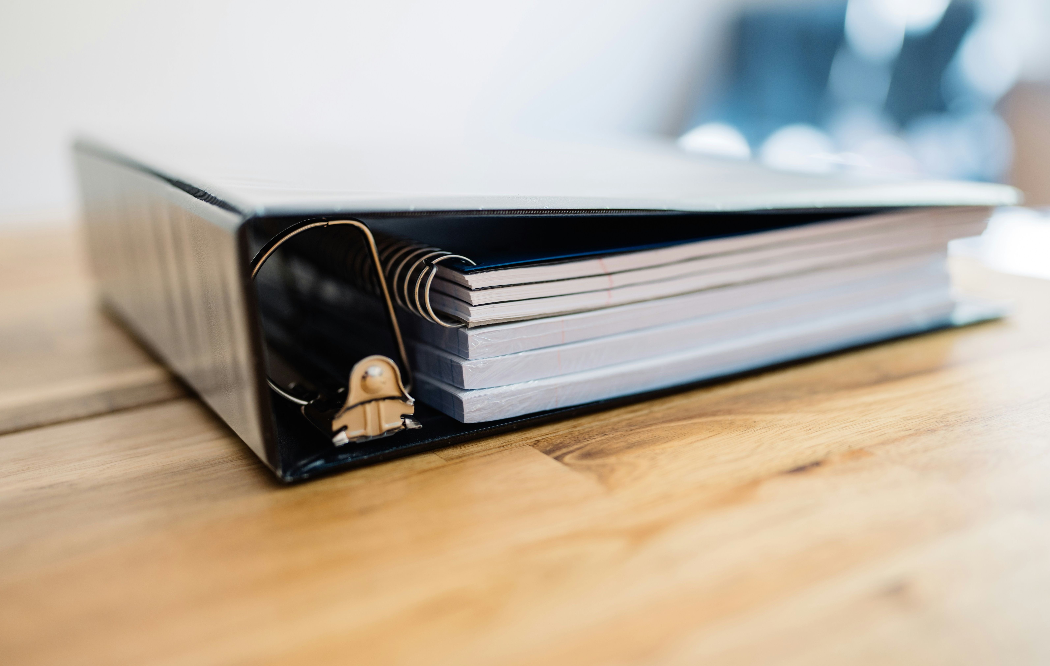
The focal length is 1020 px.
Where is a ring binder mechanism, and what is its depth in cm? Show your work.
Location: (372, 372)
Opposite edges: (328, 221), (376, 437)
Apparent span = √((376 - 328)² + (437 - 221)²) = 221 px
Actual span ≈ 6.7 cm
Distance from the camera = focal length × actual span / apparent span = 1020 × 6.7 / 221 = 30.9 cm
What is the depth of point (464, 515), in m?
0.279
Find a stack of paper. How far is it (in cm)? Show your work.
Location: (683, 312)
Opposite edges: (414, 362), (981, 228)
Apparent span = √((981 - 414)² + (362 - 228)²) = 583 px
Actual span ≈ 20.4 cm
Distance from the camera = focal length × actual span / apparent span = 1020 × 20.4 / 583 = 35.7 cm
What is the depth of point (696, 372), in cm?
36.4
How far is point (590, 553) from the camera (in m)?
0.262
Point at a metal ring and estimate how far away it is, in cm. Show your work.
Location: (379, 274)
Opposite edges: (293, 226), (406, 389)
Apparent span = √((406 - 293)² + (389 - 226)²) = 198 px
Actual span ≈ 5.8 cm
Distance from the camera = focal length × actual span / apparent span = 1020 × 5.8 / 198 = 29.9 cm
